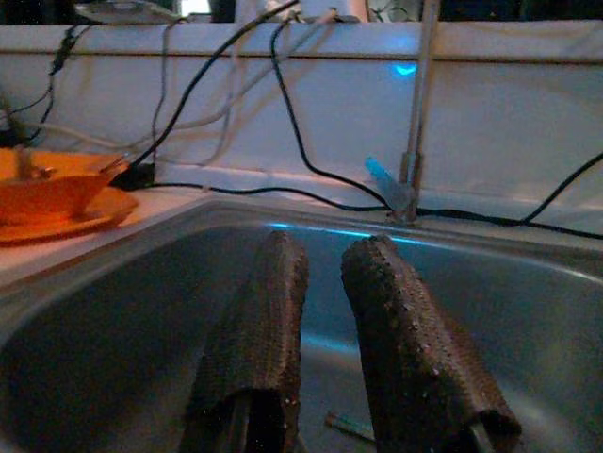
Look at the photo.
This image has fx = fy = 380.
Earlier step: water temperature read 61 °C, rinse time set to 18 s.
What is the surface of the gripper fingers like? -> They have a dark, bumpy texture with small droplets or specks on them.
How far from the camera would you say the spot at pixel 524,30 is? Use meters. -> 0.417 metres
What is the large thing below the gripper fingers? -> A metal sink basin
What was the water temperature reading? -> 61 °C
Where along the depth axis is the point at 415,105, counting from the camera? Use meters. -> 0.443 metres
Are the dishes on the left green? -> No, the dishes on the left are orange.
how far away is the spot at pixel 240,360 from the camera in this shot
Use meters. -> 0.060 metres
